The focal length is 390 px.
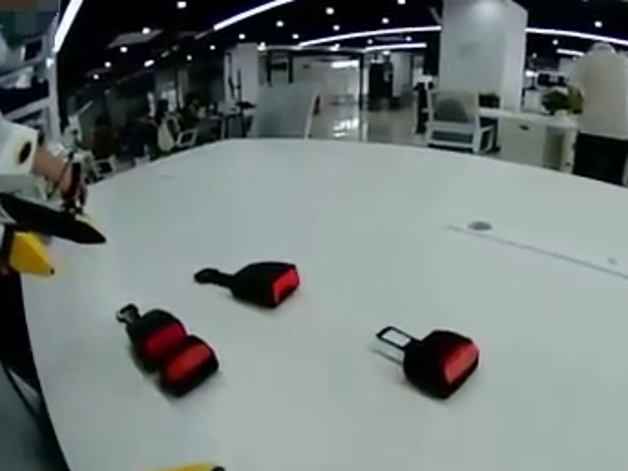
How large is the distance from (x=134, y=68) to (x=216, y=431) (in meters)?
7.041

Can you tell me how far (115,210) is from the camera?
37.80 inches

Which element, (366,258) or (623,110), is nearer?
(366,258)

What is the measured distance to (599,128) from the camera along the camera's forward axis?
2.016 metres

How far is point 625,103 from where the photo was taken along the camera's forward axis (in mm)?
1859

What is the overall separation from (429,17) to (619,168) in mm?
4958

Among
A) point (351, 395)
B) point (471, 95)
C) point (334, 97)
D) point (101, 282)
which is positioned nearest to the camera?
point (351, 395)

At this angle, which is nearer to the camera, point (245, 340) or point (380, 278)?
point (245, 340)

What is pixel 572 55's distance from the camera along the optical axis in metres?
4.872

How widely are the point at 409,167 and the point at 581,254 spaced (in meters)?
0.599

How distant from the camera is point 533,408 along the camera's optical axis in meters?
0.228

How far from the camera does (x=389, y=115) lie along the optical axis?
6.017m

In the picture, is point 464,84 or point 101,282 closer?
point 101,282

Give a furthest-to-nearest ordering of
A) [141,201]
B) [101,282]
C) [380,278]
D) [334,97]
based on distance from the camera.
[334,97] → [141,201] → [101,282] → [380,278]

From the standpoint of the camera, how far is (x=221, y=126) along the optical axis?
602.6cm

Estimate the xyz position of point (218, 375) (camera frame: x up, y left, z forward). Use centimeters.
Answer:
(-11.7, 9.0, 31.8)

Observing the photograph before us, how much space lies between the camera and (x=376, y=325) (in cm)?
35.6

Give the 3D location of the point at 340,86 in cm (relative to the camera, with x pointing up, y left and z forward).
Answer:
(264.5, -33.5, 650.6)

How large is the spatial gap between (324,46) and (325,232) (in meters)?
7.034

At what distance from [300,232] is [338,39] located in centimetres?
702.8

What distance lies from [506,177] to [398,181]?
28.2 cm

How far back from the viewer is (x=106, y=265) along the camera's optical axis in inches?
23.72

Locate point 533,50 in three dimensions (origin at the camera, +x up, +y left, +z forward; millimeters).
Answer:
(3362, -3404, 5249)
